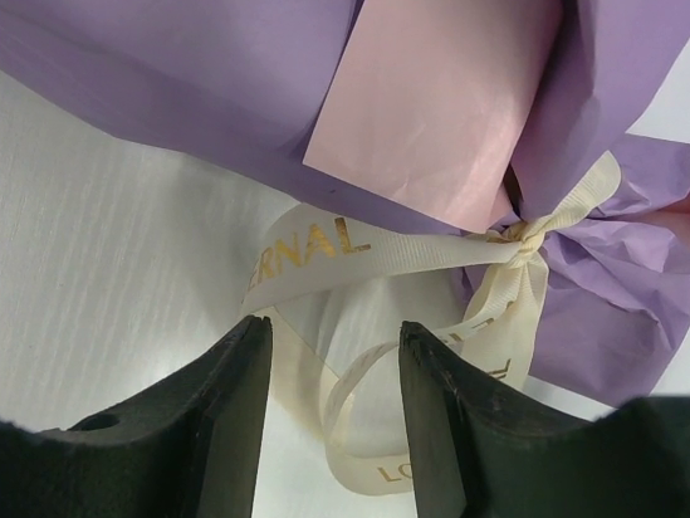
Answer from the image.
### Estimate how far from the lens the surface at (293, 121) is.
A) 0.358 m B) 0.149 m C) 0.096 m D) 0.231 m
C) 0.096 m

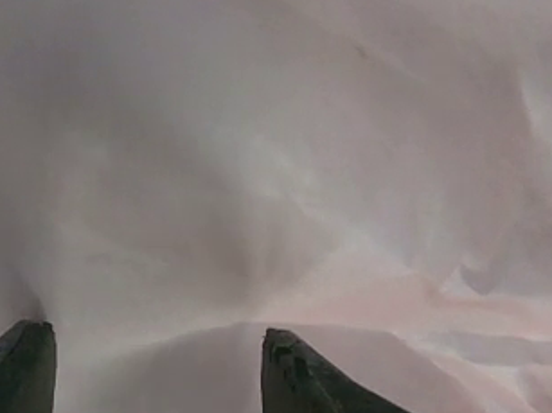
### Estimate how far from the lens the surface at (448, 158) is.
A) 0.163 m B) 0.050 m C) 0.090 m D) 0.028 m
A) 0.163 m

